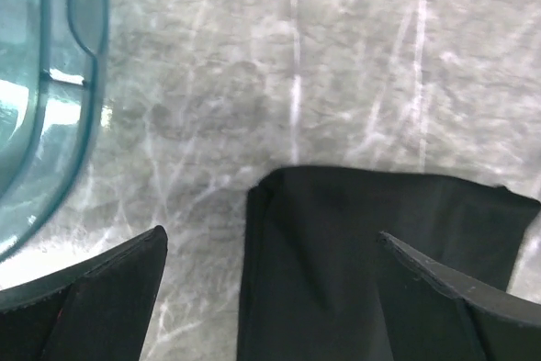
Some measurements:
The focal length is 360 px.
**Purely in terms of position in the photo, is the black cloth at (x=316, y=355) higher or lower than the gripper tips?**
lower

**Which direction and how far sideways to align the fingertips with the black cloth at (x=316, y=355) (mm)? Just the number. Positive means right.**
31

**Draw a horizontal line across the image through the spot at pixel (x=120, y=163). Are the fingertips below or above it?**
below

